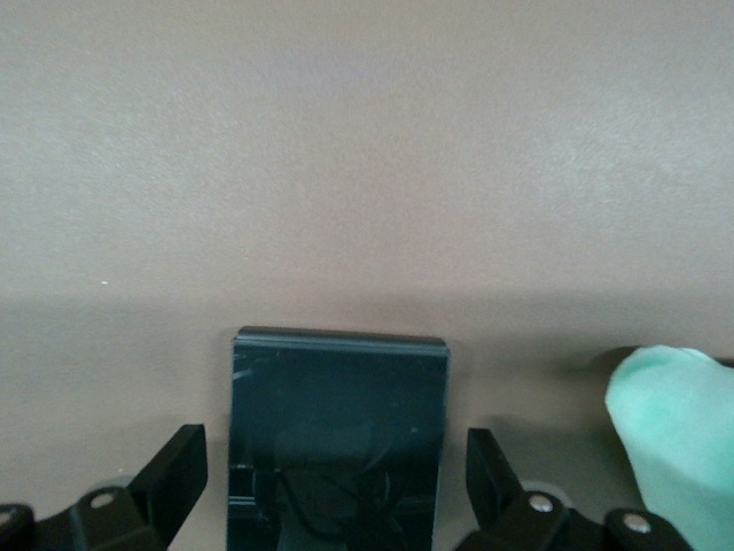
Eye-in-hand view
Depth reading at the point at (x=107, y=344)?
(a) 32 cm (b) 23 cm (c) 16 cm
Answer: c
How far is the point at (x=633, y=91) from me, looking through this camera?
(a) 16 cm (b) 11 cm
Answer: a
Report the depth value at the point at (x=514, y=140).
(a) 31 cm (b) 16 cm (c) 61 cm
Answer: b
